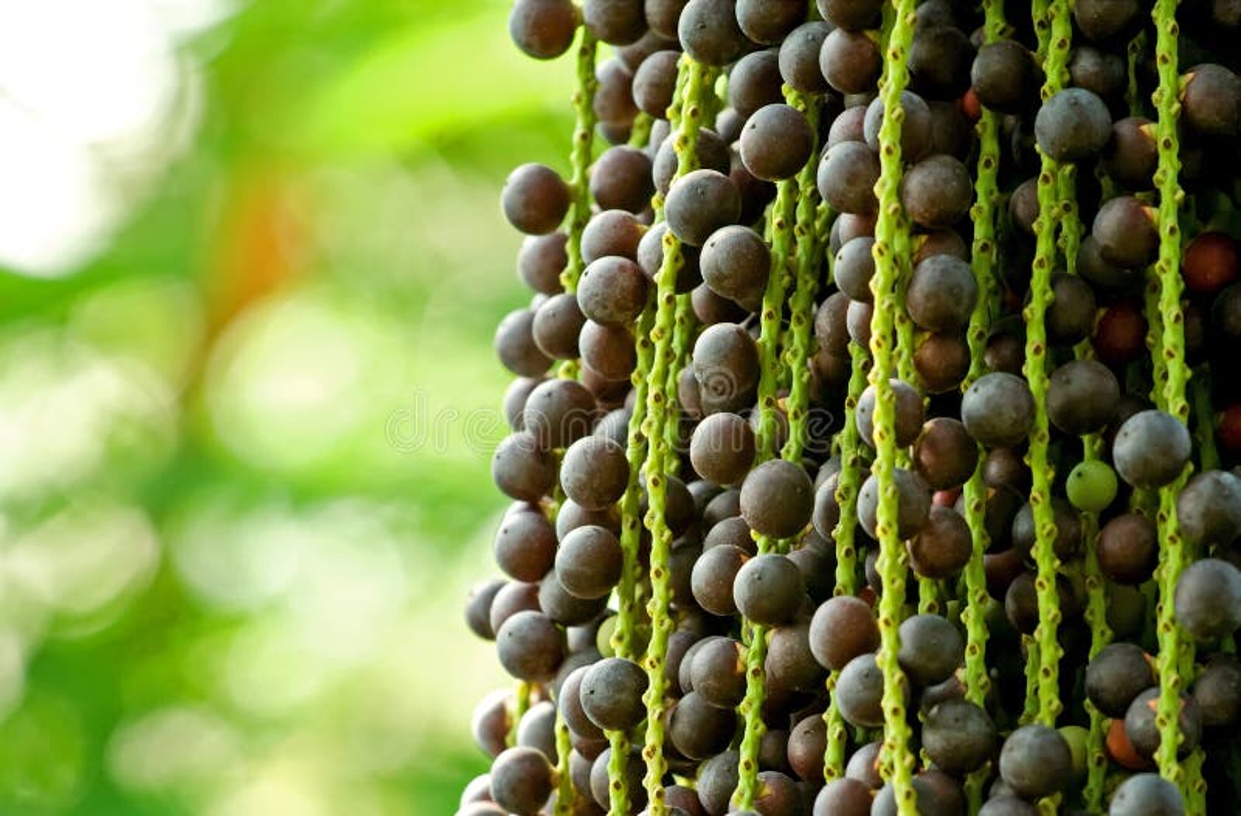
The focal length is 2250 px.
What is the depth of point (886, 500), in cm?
37.8
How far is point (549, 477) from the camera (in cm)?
45.0
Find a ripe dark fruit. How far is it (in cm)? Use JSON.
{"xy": [725, 366], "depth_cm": 41.3}
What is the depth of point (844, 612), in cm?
38.9
